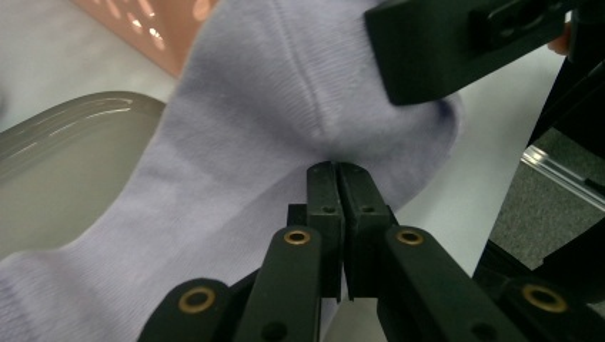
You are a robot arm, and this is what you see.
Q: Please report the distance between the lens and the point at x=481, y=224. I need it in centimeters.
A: Looks like 13.2 cm.
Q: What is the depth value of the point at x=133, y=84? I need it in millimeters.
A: It's about 146 mm away.
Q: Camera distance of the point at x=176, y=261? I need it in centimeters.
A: Depth: 9.6 cm.
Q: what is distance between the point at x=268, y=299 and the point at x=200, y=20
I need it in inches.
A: It comes to 4.8 in.
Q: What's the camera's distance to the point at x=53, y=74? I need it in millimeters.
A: It's about 142 mm away.
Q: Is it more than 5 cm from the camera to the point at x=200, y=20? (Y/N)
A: Y
